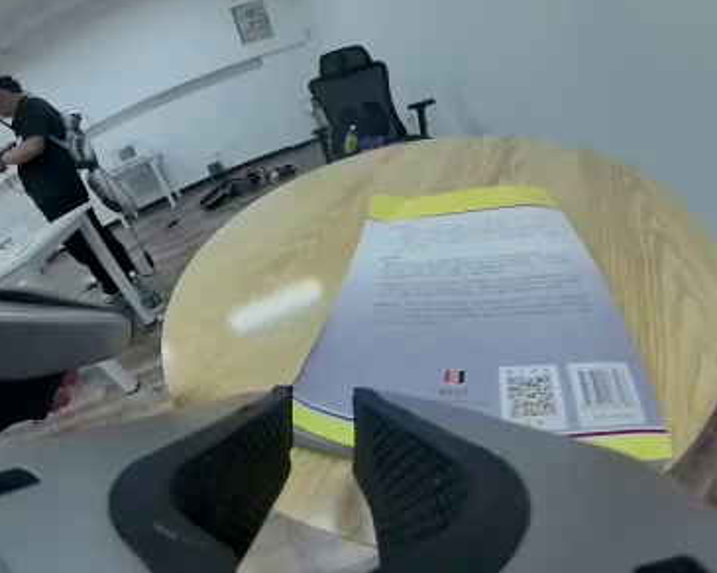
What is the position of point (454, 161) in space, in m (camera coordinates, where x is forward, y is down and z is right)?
(0.413, -0.181, 0.146)

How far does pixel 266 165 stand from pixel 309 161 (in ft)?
2.522

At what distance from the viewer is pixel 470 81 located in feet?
5.369

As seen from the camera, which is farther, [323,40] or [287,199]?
[323,40]

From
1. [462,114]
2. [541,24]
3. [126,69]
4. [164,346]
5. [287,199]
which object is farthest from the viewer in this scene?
[126,69]

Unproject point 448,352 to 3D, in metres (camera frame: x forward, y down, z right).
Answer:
(0.161, 0.036, 0.049)

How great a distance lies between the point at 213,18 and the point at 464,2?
11.302ft

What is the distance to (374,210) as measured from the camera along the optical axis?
0.297m

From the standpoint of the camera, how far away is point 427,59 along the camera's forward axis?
1836 millimetres

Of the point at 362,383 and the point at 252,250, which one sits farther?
the point at 252,250

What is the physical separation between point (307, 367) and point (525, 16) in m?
1.873

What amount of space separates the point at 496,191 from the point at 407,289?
0.528 feet

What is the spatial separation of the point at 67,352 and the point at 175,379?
10.4 centimetres

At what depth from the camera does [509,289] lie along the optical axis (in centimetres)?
18.3

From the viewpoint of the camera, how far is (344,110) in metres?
1.680

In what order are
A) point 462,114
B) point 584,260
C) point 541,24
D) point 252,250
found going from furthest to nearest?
point 462,114 → point 541,24 → point 252,250 → point 584,260

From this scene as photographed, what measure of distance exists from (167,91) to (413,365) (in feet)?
15.220

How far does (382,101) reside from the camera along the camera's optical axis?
1.678m

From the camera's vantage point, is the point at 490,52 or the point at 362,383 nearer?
the point at 362,383

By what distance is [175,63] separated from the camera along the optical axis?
110.97 inches

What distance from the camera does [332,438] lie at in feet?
0.461

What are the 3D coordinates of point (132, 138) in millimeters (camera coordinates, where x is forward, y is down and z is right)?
(3092, -2017, -3117)

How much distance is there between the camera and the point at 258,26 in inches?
116.34
